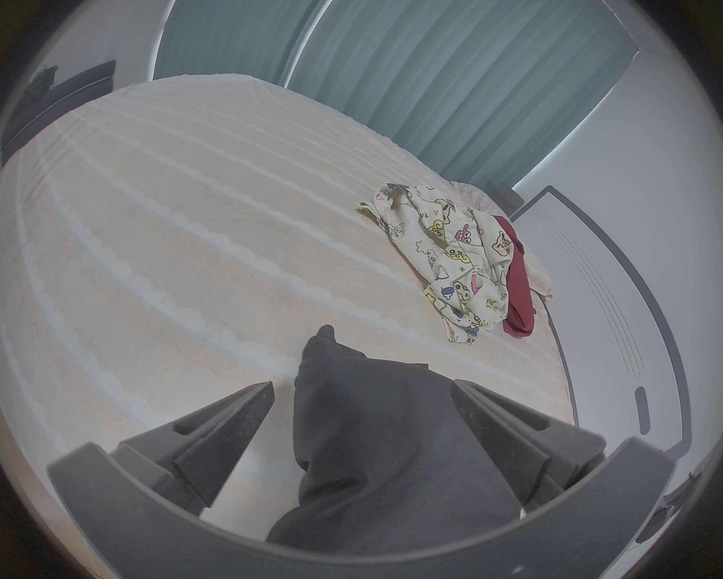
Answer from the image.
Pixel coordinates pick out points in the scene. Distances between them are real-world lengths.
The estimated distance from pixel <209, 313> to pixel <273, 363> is seven centimetres.
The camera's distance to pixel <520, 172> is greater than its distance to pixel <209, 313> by ninety-six centimetres.
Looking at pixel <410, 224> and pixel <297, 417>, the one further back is pixel <410, 224>.
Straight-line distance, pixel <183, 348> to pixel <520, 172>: one hundred ninety-three centimetres.
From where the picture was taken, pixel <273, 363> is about fourteen centimetres away.
